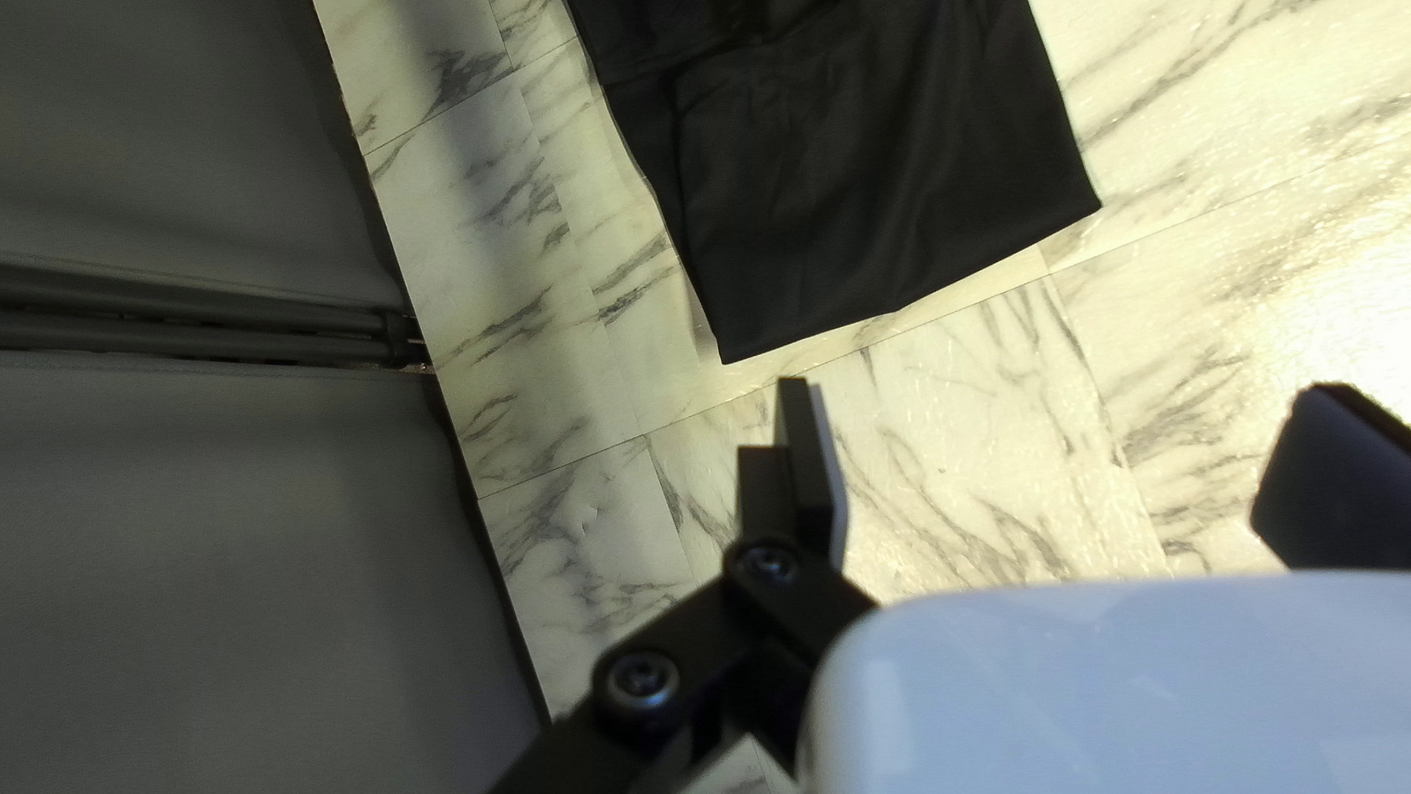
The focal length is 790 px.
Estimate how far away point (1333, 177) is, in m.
0.472
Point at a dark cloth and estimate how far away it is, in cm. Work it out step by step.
Position in the image: (845, 125)
Opposite edges: (650, 184), (1042, 44)
Size in pixels = √((1042 - 650)² + (184 - 44)²) = 416 px
True size ≈ 27.8 cm
Depth = focal length · true size / size in pixels = 790 · 27.8 / 416 = 52.8 cm
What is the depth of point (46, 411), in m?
0.396
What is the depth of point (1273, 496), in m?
0.144
